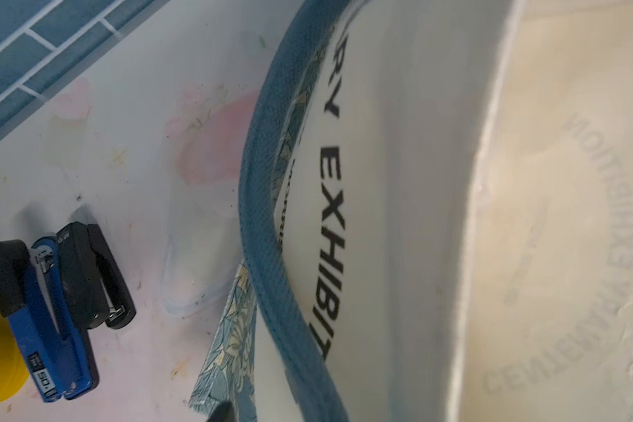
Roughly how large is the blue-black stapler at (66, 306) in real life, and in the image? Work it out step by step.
Physical size ≈ 14.7 cm
Edge pixels: (36, 241), (98, 373)
Apparent size = sqrt((98 - 36)^2 + (373 - 241)^2) = 146 px
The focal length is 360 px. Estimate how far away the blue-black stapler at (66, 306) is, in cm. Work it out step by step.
Depth = focal length * physical size / apparent size = 360 * 14.7 / 146 = 36.2 cm
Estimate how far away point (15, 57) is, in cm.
40.5
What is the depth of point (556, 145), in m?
0.195
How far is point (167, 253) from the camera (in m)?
0.363
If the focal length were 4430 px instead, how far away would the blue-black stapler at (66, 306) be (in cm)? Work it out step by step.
Depth = focal length * physical size / apparent size = 4430 * 14.7 / 146 = 446.0 cm
